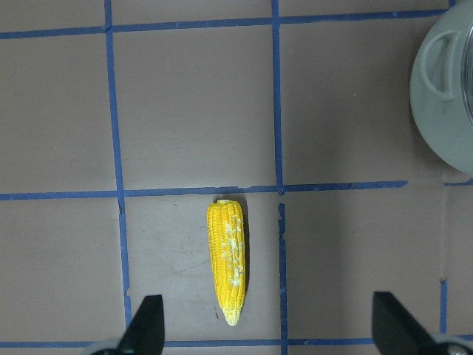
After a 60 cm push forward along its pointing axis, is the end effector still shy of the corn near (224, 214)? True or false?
False.
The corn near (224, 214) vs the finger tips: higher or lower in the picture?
The corn near (224, 214) is higher in the picture.
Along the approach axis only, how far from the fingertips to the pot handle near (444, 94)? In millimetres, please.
Around 224 mm forward.
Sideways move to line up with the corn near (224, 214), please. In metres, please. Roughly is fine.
Maybe 0.03 m left.
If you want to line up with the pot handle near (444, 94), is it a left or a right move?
Pretty sure it's right.
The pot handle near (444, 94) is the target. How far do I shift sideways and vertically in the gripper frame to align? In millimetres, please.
Shift 207 mm right and 124 mm up.
